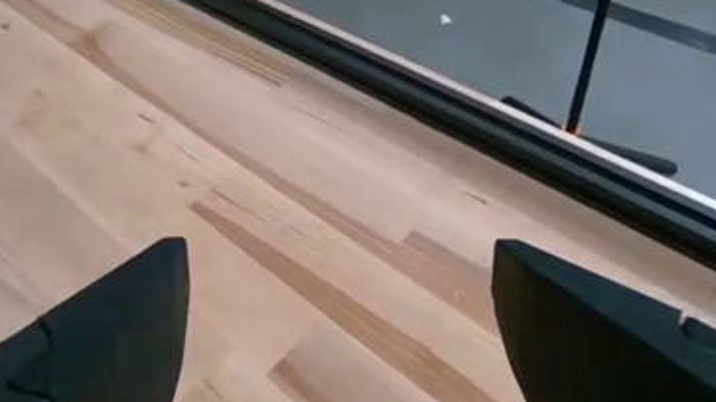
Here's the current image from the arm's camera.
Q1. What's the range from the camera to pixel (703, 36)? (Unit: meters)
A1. Looks like 1.833m.

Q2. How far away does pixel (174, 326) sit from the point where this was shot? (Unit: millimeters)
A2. Its depth is about 95mm.

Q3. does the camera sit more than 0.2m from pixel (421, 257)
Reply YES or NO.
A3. YES.

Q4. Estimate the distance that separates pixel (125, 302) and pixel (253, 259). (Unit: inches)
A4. Best guess: 11.2in.

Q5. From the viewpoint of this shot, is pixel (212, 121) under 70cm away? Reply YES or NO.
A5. YES.

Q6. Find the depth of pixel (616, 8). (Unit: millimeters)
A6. I'd estimate 1933mm.

